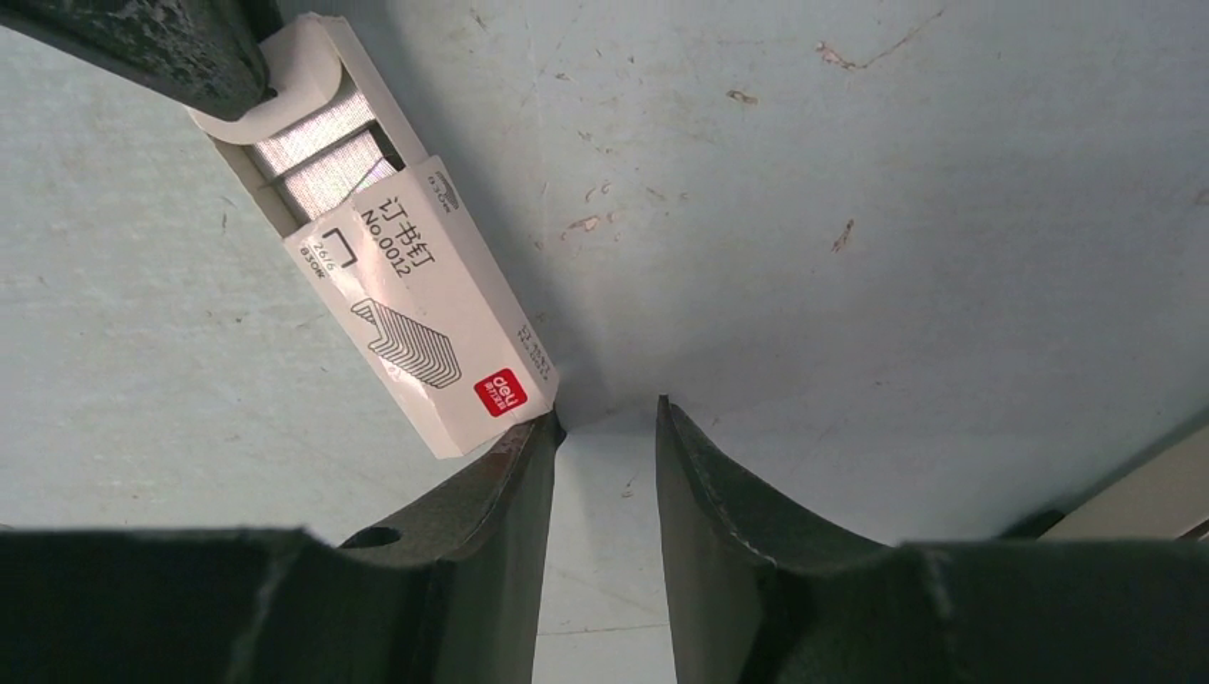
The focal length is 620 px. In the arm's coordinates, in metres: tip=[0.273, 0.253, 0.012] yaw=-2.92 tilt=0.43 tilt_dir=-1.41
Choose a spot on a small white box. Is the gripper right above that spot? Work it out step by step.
Small white box: at (358, 200)
Spot straight below the gripper: (602, 408)
Gap right in the image ≈ -0.044 m
Gap up in the image ≈ 0.057 m
Image right, in the arm's axes = (cos(yaw), sin(yaw)) = (cos(-2.92), sin(-2.92)) = (-0.976, -0.220)
Image up, in the arm's axes = (-sin(yaw), cos(yaw)) = (0.220, -0.976)
Move = gap right × image right + gap up × image up = -0.044 × (-0.976, -0.220) + 0.057 × (0.220, -0.976) = (0.055, -0.046) m
Goal = tip + move = (0.273, 0.253) + (0.055, -0.046) = (0.328, 0.207) m
Distance to move = √(0.055² + (-0.046)²) = 0.072 m
Lined up (within 0.02 m)? 0.072 ≥ 0.02, so no
